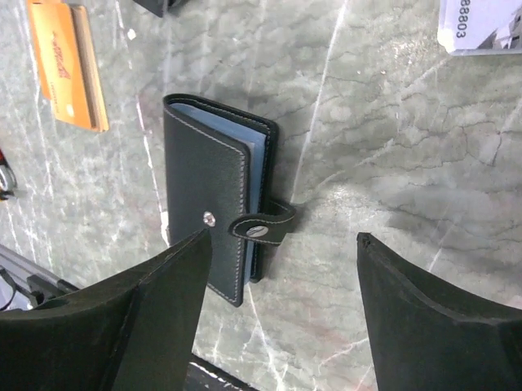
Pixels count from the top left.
<question>If the left and right halves of the photo were swapped, would the orange-gold card seen at column 54, row 36 end up in the right half?</question>
<answer>yes</answer>
<question>From the wrist camera's view, which side of the orange-gold card seen at column 54, row 36 faces away from the gripper: left or right?</question>
<answer>left</answer>
